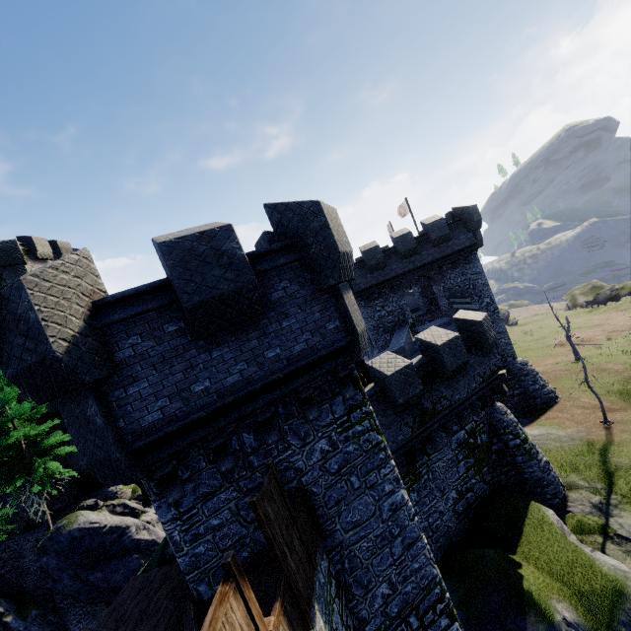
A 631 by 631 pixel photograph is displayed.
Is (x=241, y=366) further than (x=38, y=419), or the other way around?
(x=38, y=419)

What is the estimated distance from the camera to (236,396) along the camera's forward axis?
5996mm

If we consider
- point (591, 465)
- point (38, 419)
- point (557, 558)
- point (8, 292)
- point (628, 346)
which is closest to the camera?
point (8, 292)

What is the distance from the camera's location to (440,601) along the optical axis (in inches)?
308

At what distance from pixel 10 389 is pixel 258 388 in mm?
20479

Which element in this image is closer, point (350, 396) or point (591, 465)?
point (350, 396)

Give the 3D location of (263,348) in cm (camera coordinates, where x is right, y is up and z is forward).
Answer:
(-104, -67, 637)

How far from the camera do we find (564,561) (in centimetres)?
1197

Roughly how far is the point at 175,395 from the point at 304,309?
2998 millimetres

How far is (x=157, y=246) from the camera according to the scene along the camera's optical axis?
217 inches

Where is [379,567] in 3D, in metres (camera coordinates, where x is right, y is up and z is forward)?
(1.47, -5.82, 7.29)

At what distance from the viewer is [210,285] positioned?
561cm

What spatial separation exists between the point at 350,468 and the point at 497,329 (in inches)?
859

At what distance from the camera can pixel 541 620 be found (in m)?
10.6

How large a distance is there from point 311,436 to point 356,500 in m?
1.90

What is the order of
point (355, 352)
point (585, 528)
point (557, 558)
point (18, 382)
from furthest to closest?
1. point (585, 528)
2. point (557, 558)
3. point (355, 352)
4. point (18, 382)

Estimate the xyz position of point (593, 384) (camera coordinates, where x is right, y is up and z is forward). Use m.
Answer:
(20.41, -5.04, 23.20)

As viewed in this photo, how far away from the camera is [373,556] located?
7266 mm

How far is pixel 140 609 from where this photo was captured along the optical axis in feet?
20.7

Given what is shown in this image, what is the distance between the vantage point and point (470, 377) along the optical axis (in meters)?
15.3

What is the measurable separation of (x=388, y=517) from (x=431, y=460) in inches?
316

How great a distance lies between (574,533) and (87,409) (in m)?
19.2

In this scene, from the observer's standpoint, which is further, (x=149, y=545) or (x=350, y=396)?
(x=149, y=545)
